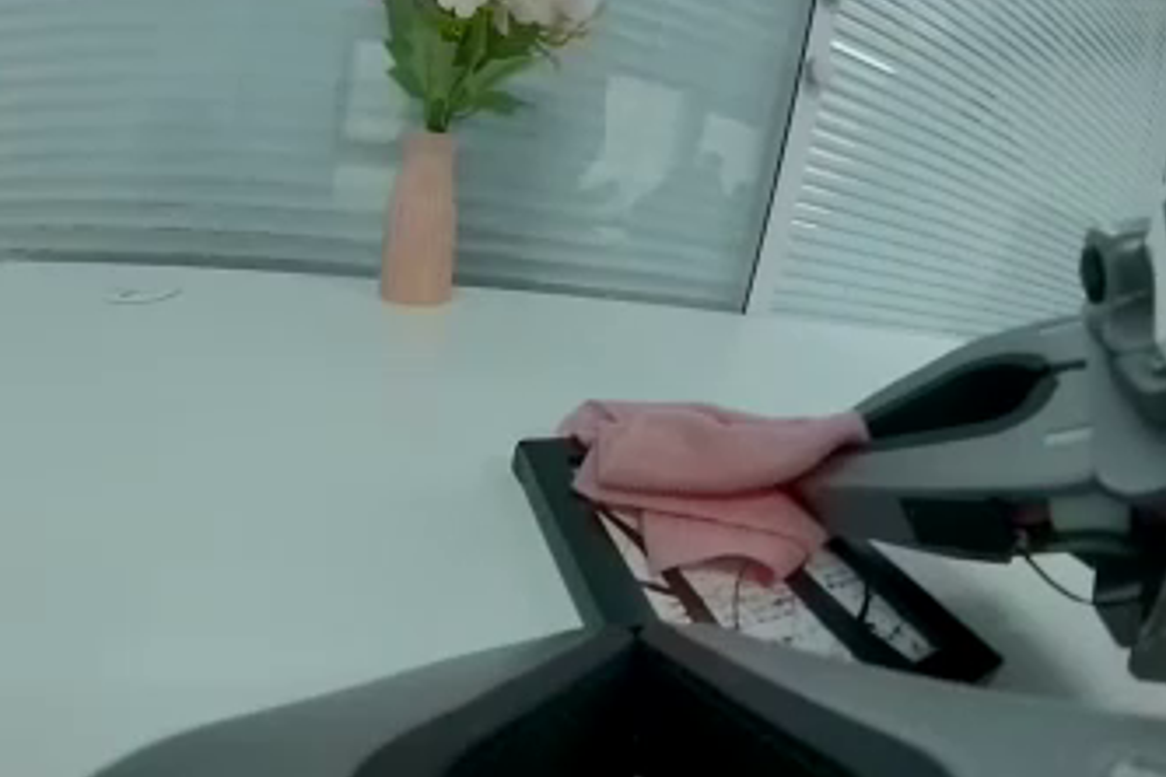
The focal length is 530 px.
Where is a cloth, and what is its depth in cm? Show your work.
Pixel: (702, 477)
Endpoints: (706, 561), (715, 408)
Apparent size = √((715 - 706)² + (561 - 408)²) = 153 px
Actual size ≈ 5.2 cm
Distance from the camera = focal length · actual size / apparent size = 530 · 5.2 / 153 = 18.0 cm
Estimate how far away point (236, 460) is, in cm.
17.7
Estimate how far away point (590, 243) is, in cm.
50.5
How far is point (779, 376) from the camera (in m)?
0.395
